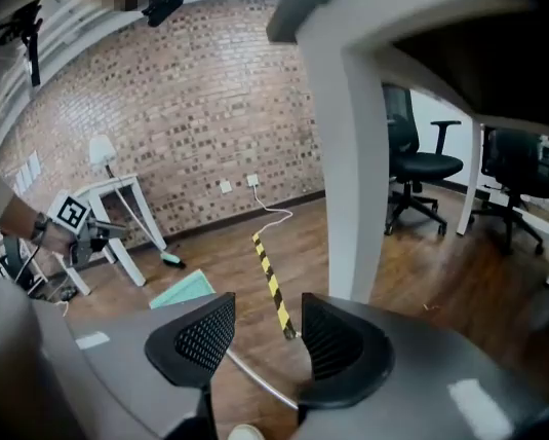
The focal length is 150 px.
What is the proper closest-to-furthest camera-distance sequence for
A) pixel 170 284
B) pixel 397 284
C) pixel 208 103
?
pixel 397 284 < pixel 170 284 < pixel 208 103

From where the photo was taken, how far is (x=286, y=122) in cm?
125.9

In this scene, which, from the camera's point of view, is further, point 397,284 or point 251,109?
point 251,109

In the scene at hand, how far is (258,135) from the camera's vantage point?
4.048ft

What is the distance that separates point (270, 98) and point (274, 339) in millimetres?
1633

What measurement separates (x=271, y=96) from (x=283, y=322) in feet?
5.235

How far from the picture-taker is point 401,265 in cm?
61.8

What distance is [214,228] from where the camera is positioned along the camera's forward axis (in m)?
1.414

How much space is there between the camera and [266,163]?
1347 millimetres

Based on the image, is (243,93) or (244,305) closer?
(244,305)

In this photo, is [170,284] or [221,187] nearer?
[170,284]

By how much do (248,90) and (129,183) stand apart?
1243 millimetres

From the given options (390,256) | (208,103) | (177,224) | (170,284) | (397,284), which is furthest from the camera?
(177,224)

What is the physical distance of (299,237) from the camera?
1040 mm

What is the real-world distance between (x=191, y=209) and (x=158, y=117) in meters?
0.847

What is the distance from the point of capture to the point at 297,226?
3.909 feet

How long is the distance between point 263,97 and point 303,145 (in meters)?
0.569

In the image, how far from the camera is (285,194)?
4.949 ft

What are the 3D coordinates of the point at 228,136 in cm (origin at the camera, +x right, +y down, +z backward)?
(-38.5, -70.6, -116.9)

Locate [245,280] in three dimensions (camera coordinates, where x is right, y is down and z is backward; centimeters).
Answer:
(-15.0, 31.8, -77.4)

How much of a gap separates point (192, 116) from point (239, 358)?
5.093ft

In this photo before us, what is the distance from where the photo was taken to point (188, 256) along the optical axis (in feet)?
3.558

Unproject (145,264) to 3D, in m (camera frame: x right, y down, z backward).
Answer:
(-1.102, 0.387, -1.051)
